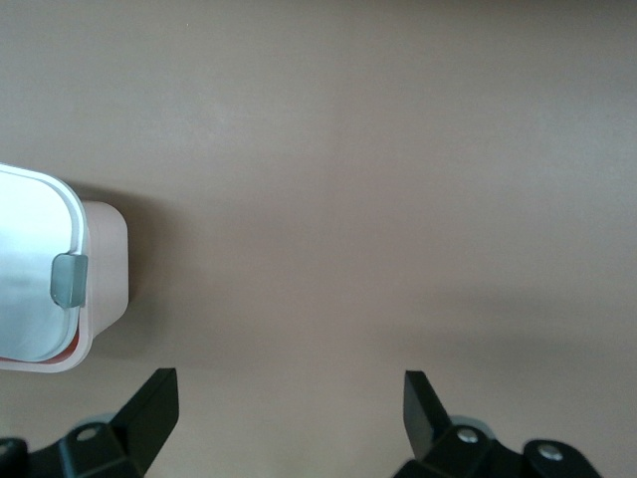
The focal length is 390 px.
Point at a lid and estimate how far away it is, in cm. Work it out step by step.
Pixel: (43, 221)
Opposite edges: (43, 174), (43, 359)
Size in pixels = 359 − 174 = 185 px
Physical size ≈ 23.0 cm
Distance = focal length × physical size ÷ size in pixels = 390 × 23.0 ÷ 185 = 48.5 cm
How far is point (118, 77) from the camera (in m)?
0.57
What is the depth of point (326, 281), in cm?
59.7
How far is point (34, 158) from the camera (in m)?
0.60
